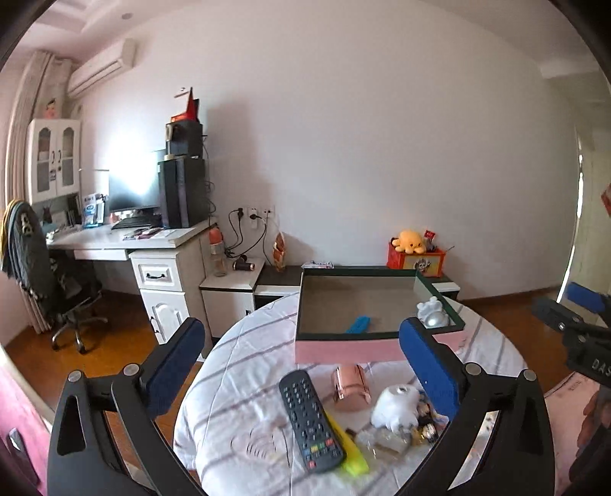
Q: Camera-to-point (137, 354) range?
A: 110.2 cm
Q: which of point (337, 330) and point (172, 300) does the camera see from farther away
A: point (172, 300)
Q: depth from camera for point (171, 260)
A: 93.1 cm
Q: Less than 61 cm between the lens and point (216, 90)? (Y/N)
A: N
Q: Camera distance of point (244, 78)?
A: 115.3 cm
